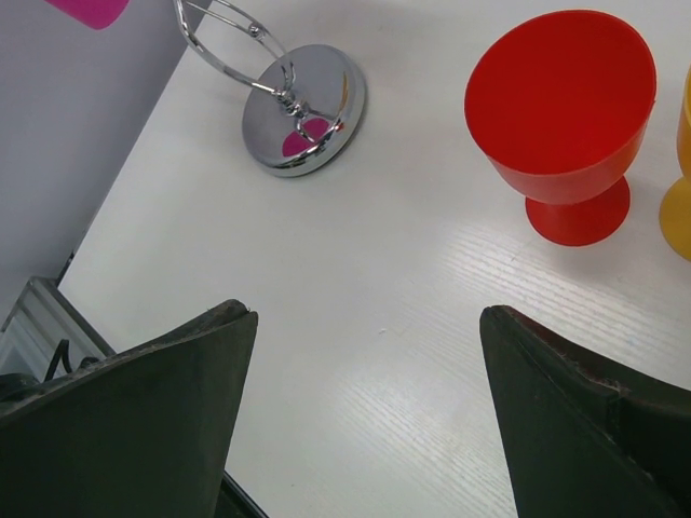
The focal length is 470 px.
- farther item, pixel (233, 340) vs pixel (660, 107): pixel (660, 107)
- distance between pixel (233, 340) and pixel (94, 110) (mm): 636
- Distance (pixel (249, 69), pixel (300, 266)) (mm): 268
- pixel (94, 110) depth (mm): 643
- viewer distance to pixel (489, 436) (mm): 341
- pixel (300, 266) depth (from camera) (mm): 463
